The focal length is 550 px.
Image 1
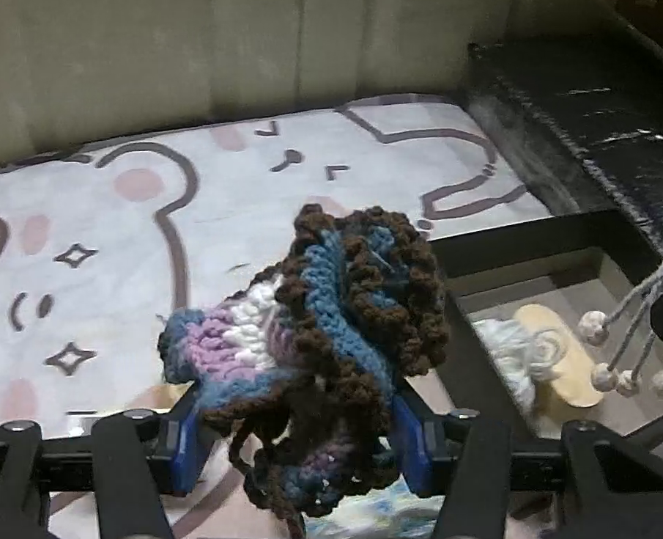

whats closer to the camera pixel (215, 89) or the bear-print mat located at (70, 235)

Of pixel (215, 89) and the bear-print mat located at (70, 235), the lower depth value goes to the bear-print mat located at (70, 235).

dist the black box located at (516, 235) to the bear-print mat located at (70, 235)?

The distance separating the black box located at (516, 235) and the bear-print mat located at (70, 235) is roughly 0.360 m.

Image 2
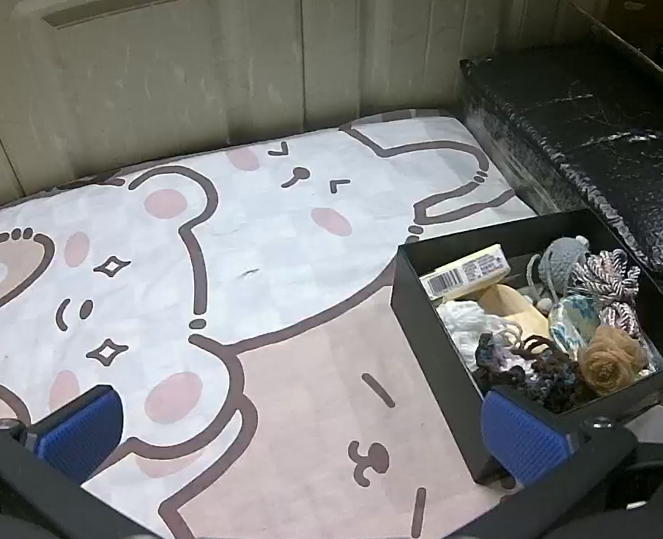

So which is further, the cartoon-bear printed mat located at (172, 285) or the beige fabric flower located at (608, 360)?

Between the cartoon-bear printed mat located at (172, 285) and the beige fabric flower located at (608, 360), the greater distance from the camera belongs to the cartoon-bear printed mat.

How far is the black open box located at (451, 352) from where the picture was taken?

The depth of the black open box located at (451, 352) is 0.360 m.

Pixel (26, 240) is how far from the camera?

The estimated depth of pixel (26, 240) from the camera is 0.519 m.

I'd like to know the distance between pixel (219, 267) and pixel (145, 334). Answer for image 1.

The distance from pixel (219, 267) to pixel (145, 334) is 0.082 m.

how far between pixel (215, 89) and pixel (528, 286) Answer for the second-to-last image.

Between pixel (215, 89) and pixel (528, 286), the distance is 0.351 m.

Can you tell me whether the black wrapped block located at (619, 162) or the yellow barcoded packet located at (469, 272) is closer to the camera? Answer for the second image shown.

Comparing the black wrapped block located at (619, 162) with the yellow barcoded packet located at (469, 272), the nearer to the camera is the yellow barcoded packet.

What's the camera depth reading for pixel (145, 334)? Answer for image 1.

The camera sees pixel (145, 334) at a depth of 0.370 m.

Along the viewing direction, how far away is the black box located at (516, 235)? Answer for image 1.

Relative to the camera, the black box located at (516, 235) sits at a depth of 0.393 m.

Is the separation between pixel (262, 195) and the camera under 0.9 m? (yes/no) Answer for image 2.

Yes.

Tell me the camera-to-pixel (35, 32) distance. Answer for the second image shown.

The camera is separated from pixel (35, 32) by 0.440 m.

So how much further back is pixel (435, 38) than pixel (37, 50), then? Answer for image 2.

From the camera, pixel (435, 38) is more distant than pixel (37, 50) by 0.148 m.

